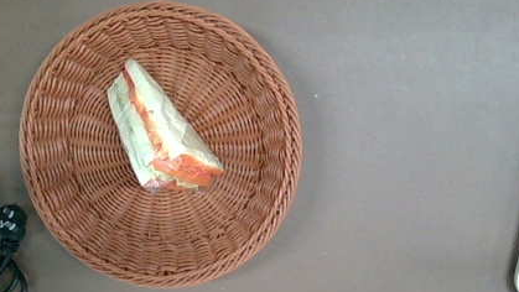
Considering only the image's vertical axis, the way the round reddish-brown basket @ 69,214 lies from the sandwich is down.
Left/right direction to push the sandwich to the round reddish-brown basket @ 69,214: left.
